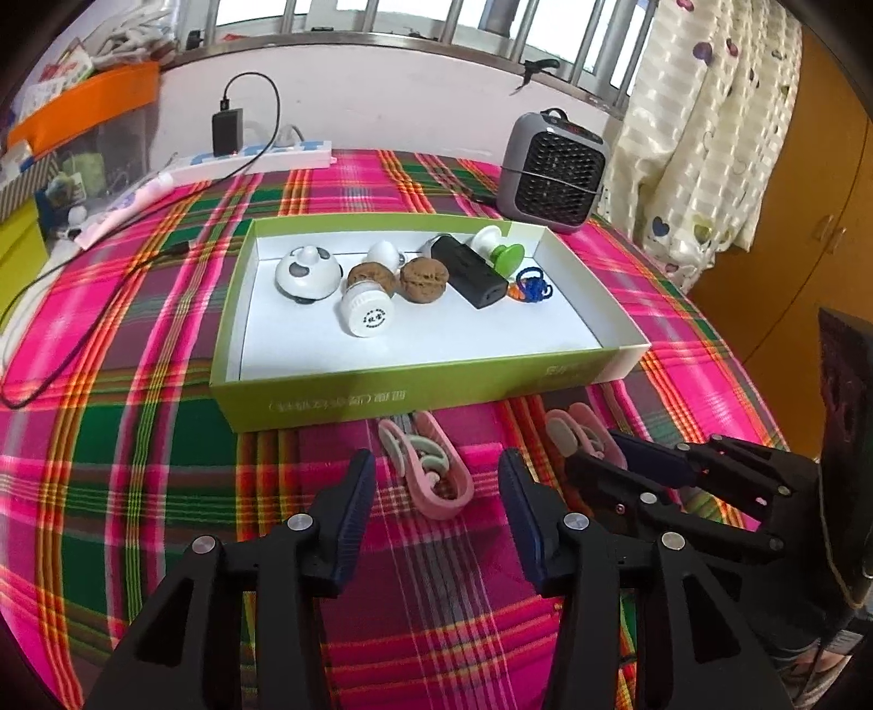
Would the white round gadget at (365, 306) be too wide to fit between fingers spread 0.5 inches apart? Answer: Yes.
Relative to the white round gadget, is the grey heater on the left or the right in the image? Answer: Right.
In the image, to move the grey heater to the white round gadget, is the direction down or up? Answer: Down.
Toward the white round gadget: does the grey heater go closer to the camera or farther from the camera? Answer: Closer.
